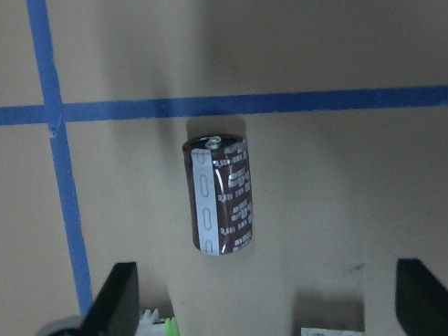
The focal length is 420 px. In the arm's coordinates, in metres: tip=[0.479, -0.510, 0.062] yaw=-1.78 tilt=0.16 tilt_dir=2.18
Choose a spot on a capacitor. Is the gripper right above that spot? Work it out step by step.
Capacitor: pixel (218, 194)
Going straight down, the gripper lands at: (266, 204)
Gap right in the image ≈ -0.020 m
Gap up in the image ≈ 0.017 m
Image right, in the arm's axes = (cos(yaw), sin(yaw)) = (cos(-1.78), sin(-1.78)) = (-0.208, -0.978)
Image up, in the arm's axes = (-sin(yaw), cos(yaw)) = (0.978, -0.208)
Move = gap right × image right + gap up × image up = -0.020 × (-0.208, -0.978) + 0.017 × (0.978, -0.208) = (0.021, 0.016) m
Goal = tip + move = (0.479, -0.510) + (0.021, 0.016) = (0.500, -0.494) m
Length of the move = √(0.021² + 0.016²) = 0.026 m
Lined up (within 0.02 m)? 0.026 ≥ 0.02, so no
